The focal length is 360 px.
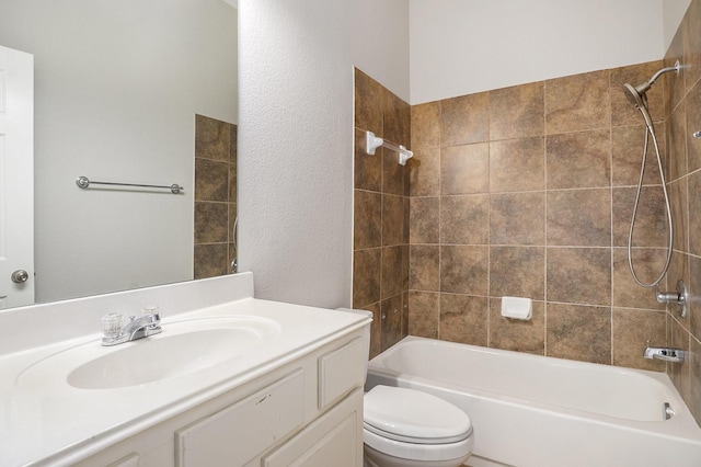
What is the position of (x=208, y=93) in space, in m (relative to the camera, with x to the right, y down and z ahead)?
(-0.48, -0.47, 1.21)

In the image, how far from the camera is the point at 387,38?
88.7 inches

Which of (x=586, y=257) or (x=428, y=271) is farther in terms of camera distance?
(x=428, y=271)

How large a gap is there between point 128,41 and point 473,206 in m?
1.98

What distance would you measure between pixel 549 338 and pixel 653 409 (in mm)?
529

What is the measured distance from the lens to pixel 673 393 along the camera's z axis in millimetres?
1633

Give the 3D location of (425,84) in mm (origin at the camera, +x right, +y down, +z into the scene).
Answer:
(526, -1041, 2498)

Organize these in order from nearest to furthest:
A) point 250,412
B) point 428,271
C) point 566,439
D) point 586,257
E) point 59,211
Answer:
point 250,412 → point 59,211 → point 566,439 → point 586,257 → point 428,271

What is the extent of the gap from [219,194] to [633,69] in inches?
87.3

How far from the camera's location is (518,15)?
2.20 m

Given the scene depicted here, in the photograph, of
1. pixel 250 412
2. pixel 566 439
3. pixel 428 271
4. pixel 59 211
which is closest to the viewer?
pixel 250 412

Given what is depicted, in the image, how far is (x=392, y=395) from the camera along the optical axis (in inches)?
61.6

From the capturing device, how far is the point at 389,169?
223cm

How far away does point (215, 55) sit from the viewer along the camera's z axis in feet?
4.02

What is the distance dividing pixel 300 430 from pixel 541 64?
2337 millimetres

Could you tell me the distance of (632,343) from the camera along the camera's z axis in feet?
6.20

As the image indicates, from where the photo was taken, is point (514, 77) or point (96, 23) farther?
point (514, 77)

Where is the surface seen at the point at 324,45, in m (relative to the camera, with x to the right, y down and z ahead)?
(-0.12, -0.89, 1.69)

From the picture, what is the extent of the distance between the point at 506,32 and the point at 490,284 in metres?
1.59

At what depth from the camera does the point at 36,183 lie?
2.65 feet

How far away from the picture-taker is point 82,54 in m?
0.89

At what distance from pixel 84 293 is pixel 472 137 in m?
2.19

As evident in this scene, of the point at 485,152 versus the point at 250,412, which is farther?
the point at 485,152
